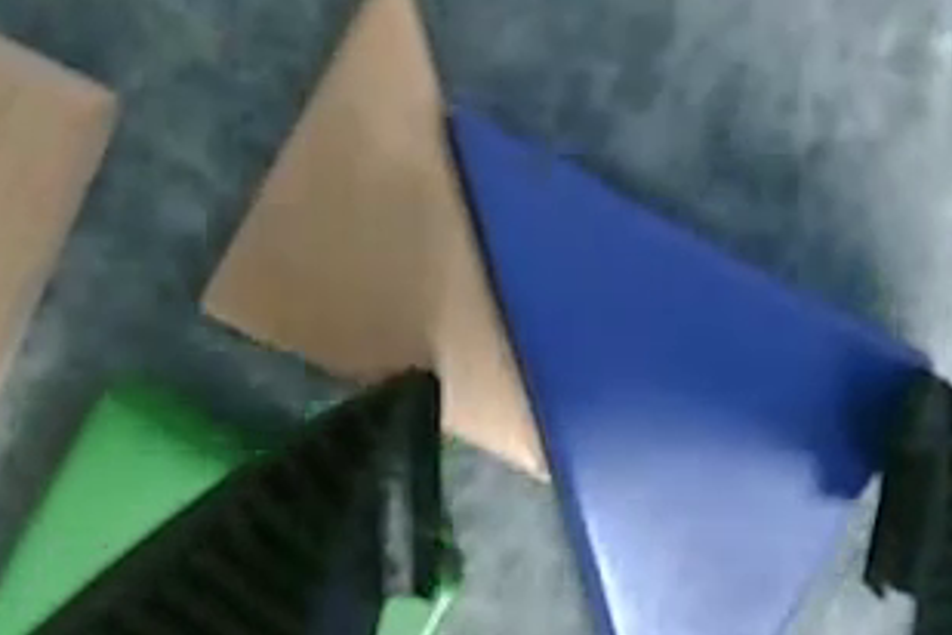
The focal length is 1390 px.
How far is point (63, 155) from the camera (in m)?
0.113
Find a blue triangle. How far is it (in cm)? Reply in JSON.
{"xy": [710, 402], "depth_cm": 11.6}
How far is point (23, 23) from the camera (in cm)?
12.0
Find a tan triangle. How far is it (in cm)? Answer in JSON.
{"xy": [349, 269], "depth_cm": 12.3}
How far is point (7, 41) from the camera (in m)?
0.121
